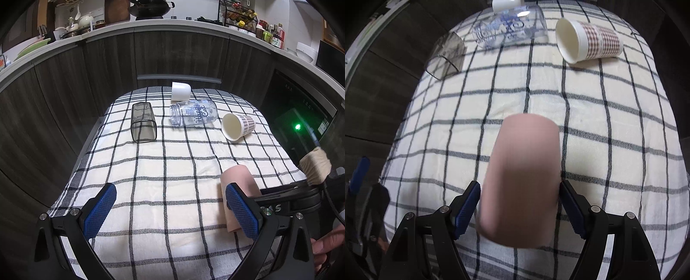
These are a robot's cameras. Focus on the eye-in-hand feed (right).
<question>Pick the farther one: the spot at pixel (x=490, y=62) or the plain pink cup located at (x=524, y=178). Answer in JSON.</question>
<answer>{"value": "spot at pixel (x=490, y=62)"}</answer>
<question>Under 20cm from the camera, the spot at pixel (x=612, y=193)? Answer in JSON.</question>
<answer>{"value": true}</answer>
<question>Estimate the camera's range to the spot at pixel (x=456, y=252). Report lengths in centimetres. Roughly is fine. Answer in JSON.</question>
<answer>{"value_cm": 4}</answer>
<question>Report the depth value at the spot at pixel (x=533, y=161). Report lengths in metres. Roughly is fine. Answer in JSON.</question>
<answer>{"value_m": 0.10}</answer>
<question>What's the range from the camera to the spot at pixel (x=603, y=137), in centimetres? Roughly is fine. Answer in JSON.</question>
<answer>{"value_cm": 14}</answer>
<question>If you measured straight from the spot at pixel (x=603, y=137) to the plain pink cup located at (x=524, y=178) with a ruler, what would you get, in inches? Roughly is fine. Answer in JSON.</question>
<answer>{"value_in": 5}</answer>
